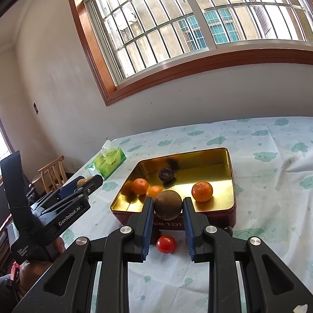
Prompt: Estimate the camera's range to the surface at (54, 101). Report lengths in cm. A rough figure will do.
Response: 135 centimetres

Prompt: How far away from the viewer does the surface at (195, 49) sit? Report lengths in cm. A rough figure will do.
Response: 70 centimetres

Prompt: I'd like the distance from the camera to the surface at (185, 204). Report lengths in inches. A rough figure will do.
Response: 4 inches

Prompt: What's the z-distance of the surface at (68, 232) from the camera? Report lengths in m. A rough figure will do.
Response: 0.32 metres

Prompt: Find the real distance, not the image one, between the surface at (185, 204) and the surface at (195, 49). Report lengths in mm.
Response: 924 millimetres

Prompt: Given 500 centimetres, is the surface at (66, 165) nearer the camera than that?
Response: yes

